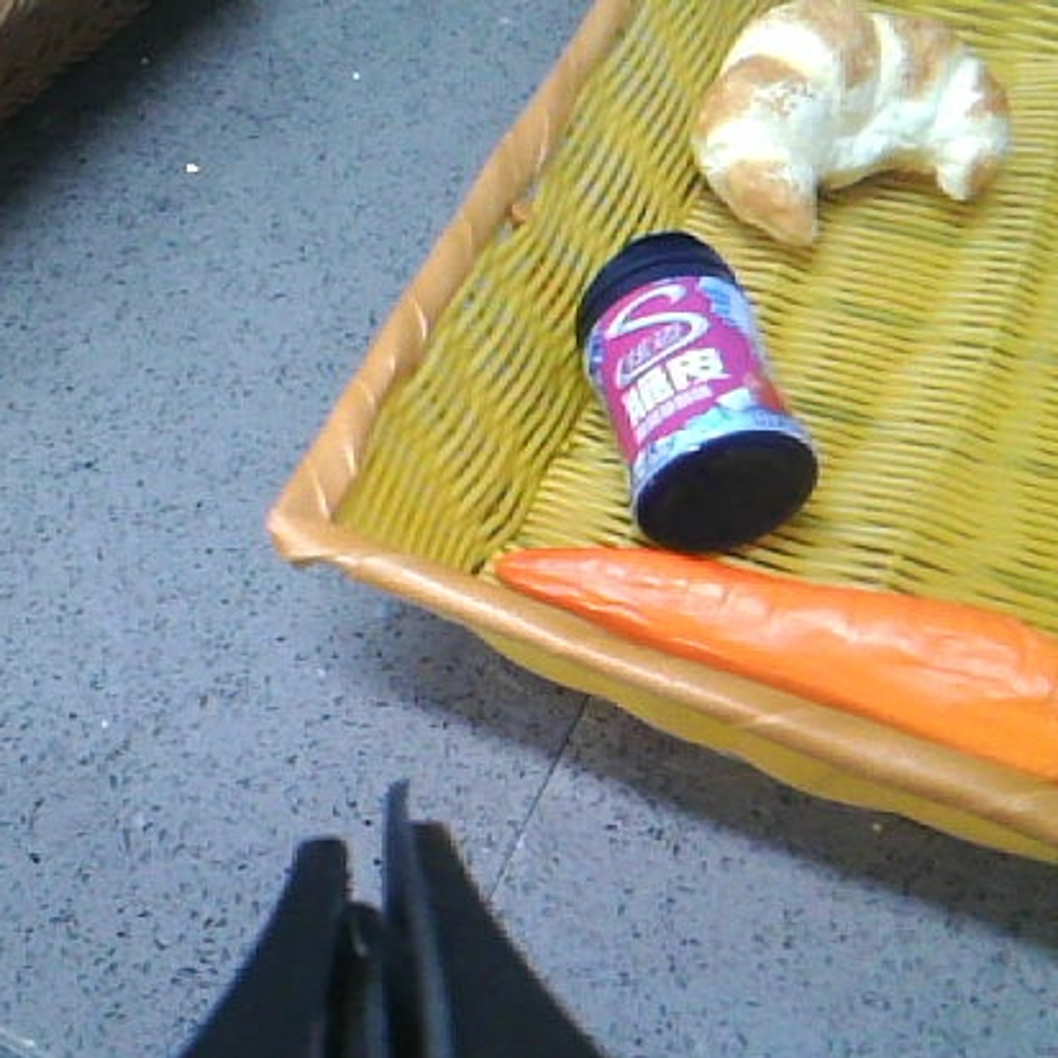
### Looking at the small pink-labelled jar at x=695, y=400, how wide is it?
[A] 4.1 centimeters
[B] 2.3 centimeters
[A]

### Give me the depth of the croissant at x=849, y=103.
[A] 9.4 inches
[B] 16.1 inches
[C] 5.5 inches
[B]

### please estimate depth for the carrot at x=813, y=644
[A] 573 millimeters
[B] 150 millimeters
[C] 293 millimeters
[C]

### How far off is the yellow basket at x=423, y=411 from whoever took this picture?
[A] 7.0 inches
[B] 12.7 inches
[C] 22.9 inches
[B]

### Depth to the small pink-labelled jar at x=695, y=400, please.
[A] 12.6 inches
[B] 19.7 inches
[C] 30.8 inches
[A]

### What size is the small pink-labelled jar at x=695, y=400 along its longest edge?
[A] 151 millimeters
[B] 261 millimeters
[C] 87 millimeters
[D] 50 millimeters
[C]

